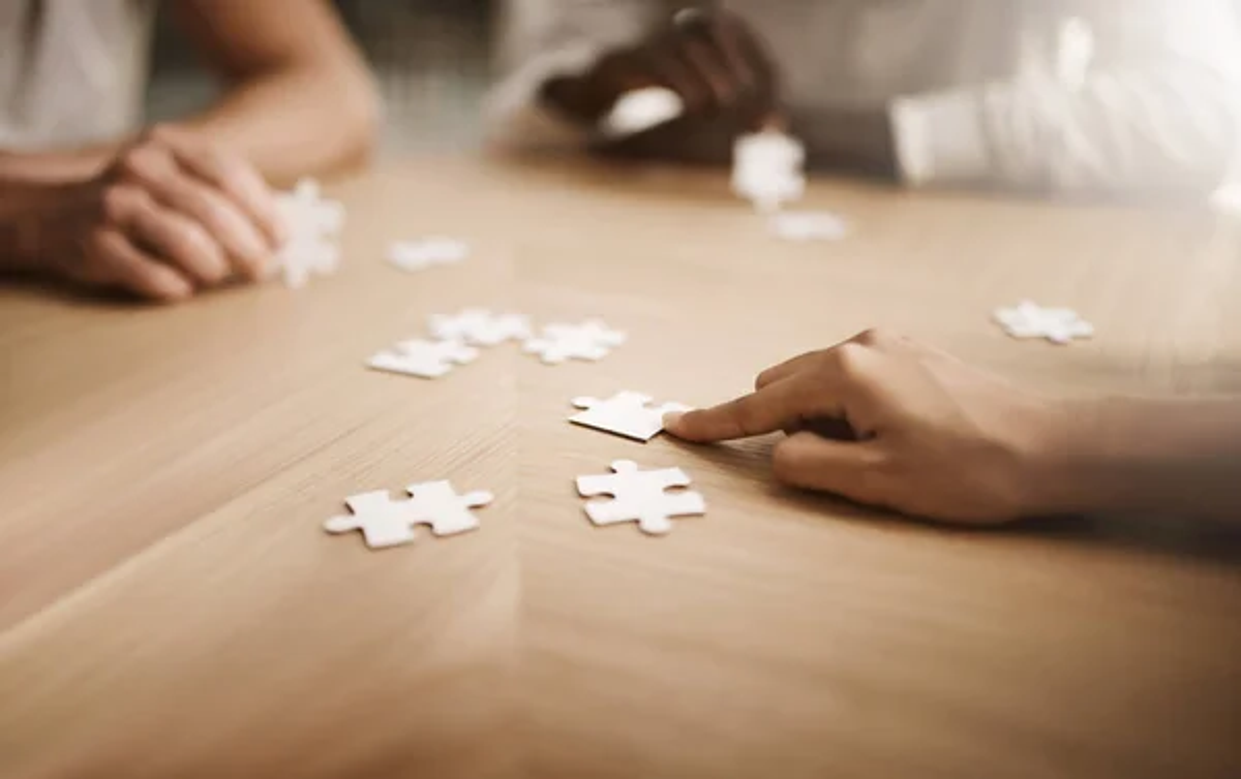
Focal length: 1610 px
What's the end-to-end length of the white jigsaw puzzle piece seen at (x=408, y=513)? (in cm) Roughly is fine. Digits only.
7
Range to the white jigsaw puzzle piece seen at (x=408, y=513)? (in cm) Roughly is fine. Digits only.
68
